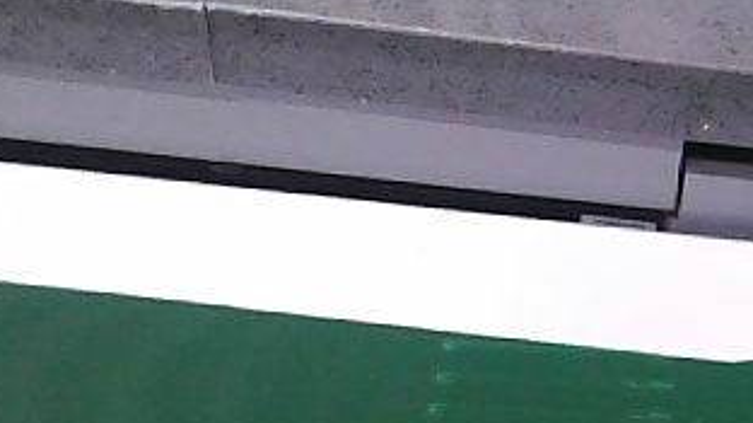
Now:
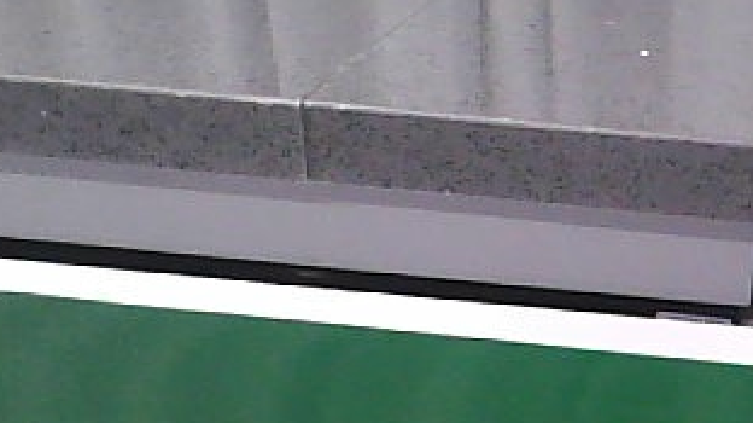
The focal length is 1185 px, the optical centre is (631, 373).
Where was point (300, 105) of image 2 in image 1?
[202, 8]
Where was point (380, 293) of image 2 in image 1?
[300, 194]
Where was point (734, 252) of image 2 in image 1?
[659, 159]
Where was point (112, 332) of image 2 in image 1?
[25, 321]
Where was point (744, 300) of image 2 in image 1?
[669, 205]
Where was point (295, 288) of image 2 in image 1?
[211, 189]
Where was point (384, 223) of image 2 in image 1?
[300, 125]
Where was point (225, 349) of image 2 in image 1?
[142, 342]
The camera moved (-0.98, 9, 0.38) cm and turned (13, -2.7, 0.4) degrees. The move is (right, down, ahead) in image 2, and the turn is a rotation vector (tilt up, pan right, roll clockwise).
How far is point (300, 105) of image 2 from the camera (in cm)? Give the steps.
Match in image 1: (202, 8)
Lens distortion: small
With the camera's turn undone = (202, 8) rotated by (-13, 2.7, -0.4) degrees = (279, 294)
Disparity in y = 294 − 105 = 189 px
Pixels from centre = 294 − 373 = -79 px
Depth = (focal length × move down − pixels from centre × move ahead) ÷ disparity = (1185 × 9 − (-79) × 0.38) ÷ 189 = (10665 − (-30.02)) ÷ 189 = 10695.02 ÷ 189 = 56.6 cm
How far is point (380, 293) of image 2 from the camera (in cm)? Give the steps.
Match in image 1: (300, 194)
Lens distortion: small
With the camera's turn undone = (300, 194) rotated by (-13, 2.7, -0.4) degrees = (362, 467)
Disparity in y = 467 − 293 = 174 px
Pixels from centre = 467 − 373 = 94 px
Depth = (focal length × move down − pixels from centre × move ahead) ÷ disparity = (1185 × 9 − 94 × 0.38) ÷ 174 = (10665 − 35.72) ÷ 174 = 10629.28 ÷ 174 = 61.1 cm
